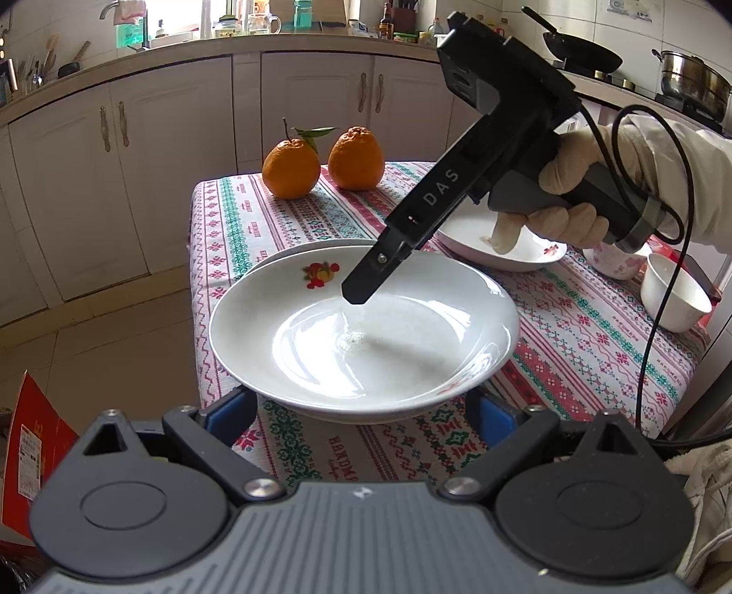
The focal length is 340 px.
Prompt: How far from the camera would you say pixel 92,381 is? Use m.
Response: It's about 0.796m away.

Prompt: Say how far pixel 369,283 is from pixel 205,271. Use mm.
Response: Roughly 190mm.

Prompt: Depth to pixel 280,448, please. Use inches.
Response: 7.0in or so.

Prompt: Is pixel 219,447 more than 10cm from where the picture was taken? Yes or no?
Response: No

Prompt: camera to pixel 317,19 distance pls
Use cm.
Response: About 105.1cm.

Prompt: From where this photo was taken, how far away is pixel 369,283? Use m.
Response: Maybe 0.189m.

